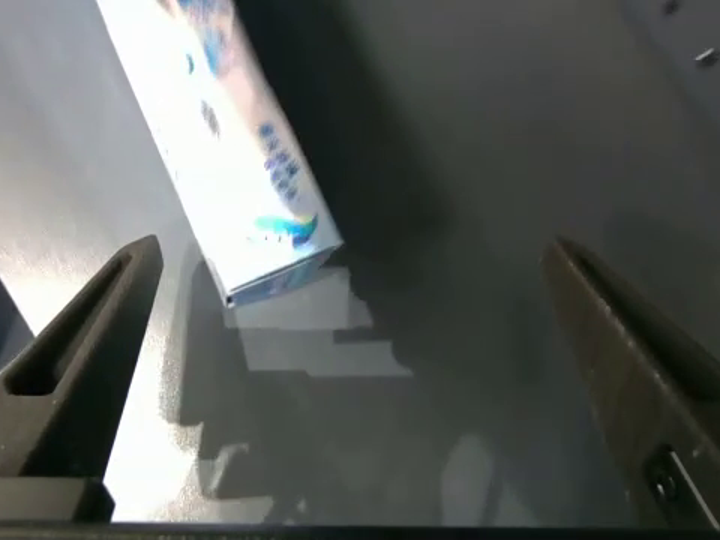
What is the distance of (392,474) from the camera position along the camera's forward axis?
163 millimetres

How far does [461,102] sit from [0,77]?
0.540 feet

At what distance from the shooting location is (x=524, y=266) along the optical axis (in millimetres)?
192

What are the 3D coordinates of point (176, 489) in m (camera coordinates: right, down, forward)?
(-0.055, 0.066, 0.143)

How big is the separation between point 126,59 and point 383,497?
15.2 cm

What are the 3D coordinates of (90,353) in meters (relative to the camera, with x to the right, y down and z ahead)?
(-0.049, 0.015, 0.086)

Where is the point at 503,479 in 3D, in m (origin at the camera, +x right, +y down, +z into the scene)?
(0.048, 0.071, 0.175)

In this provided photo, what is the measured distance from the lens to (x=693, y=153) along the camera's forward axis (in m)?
0.209

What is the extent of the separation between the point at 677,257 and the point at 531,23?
0.110 meters

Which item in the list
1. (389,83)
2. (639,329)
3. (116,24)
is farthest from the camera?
(389,83)

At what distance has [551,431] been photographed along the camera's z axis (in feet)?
0.602

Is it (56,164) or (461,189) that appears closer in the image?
(56,164)

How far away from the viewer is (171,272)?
15.4cm

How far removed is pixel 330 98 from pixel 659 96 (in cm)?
13.0

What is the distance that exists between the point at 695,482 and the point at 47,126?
0.616 ft

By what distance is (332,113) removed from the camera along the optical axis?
18.2 cm

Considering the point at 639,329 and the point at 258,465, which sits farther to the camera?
the point at 258,465

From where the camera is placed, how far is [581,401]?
189 millimetres

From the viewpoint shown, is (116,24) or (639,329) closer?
(639,329)

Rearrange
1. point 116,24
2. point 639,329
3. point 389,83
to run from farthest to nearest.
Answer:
point 389,83 > point 116,24 > point 639,329

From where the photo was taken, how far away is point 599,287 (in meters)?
0.108

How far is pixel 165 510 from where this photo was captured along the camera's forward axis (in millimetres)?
142

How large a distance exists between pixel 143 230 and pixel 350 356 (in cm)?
7.9
